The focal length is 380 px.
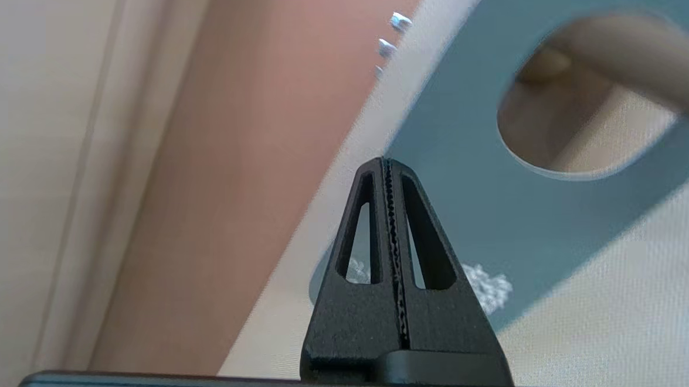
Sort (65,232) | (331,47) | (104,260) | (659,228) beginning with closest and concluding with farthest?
(659,228)
(331,47)
(65,232)
(104,260)

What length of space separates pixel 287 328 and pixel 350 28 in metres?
0.224

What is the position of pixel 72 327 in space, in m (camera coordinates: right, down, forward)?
(-0.411, 0.203, 0.569)

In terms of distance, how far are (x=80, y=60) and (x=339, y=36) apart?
0.834ft

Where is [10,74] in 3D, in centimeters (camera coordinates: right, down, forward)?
(-29.5, -10.6, 33.1)

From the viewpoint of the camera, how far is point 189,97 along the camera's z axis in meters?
0.451

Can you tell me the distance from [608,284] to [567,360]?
0.038 metres

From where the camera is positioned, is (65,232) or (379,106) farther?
(65,232)

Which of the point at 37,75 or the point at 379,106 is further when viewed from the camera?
the point at 37,75

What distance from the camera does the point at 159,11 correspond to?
37.5cm

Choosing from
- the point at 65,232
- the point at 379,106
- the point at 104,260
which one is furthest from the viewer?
the point at 104,260

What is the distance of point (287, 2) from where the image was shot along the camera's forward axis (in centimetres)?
33.0

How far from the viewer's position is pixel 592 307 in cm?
14.9

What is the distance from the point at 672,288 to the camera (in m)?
0.133

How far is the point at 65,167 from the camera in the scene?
0.423 metres

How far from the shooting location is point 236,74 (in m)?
0.386

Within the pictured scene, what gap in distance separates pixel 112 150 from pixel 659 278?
0.509m

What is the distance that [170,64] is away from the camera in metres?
0.435

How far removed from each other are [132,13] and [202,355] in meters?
0.386

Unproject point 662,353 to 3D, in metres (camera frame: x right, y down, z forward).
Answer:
(0.117, 0.059, 0.136)

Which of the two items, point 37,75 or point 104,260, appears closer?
point 37,75

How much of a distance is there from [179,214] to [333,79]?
0.976 ft

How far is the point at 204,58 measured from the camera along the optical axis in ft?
1.395
